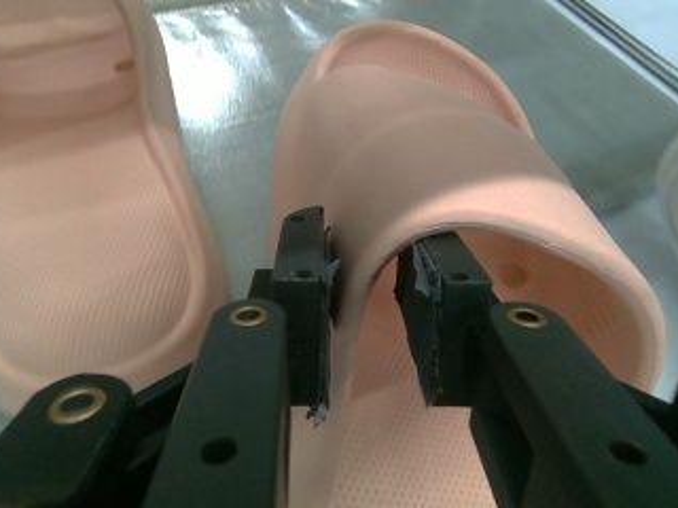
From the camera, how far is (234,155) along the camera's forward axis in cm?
23.4

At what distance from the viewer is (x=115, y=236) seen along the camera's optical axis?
162 mm

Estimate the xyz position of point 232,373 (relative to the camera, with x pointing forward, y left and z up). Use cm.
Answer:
(6.2, 1.5, -1.6)

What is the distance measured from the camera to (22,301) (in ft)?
0.476

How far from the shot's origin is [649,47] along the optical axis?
0.353 m

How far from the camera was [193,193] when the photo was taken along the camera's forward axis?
18.4 centimetres

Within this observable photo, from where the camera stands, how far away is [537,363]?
0.213 feet

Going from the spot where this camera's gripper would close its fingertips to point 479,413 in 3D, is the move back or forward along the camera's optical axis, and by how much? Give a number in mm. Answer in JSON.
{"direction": "back", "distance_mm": 31}

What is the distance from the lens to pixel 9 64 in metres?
0.209

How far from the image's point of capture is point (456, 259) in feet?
0.284

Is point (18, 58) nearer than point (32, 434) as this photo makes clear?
No

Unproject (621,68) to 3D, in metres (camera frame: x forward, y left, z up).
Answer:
(0.328, -0.202, 0.132)

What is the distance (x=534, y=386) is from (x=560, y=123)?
266 mm

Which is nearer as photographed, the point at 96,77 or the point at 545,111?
the point at 96,77

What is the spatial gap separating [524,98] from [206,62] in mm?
197

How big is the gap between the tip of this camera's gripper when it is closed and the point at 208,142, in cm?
15.7

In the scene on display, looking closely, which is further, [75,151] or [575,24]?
[575,24]

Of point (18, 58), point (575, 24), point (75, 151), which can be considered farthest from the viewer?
point (575, 24)

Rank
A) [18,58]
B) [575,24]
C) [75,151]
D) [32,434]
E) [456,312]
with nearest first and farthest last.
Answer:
[32,434], [456,312], [75,151], [18,58], [575,24]

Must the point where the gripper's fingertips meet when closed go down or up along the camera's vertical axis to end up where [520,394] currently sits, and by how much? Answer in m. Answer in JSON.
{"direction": "down", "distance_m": 0.017}

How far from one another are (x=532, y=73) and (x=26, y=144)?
0.970 feet

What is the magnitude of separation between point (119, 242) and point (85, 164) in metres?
0.046

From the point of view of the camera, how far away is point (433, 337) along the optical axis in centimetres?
8.3

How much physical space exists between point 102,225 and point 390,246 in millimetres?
119

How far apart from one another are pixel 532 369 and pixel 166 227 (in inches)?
5.60

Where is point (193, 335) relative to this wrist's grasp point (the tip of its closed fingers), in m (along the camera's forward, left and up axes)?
(0.042, 0.057, -0.025)

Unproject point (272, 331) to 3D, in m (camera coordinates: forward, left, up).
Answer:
(0.071, 0.010, -0.012)
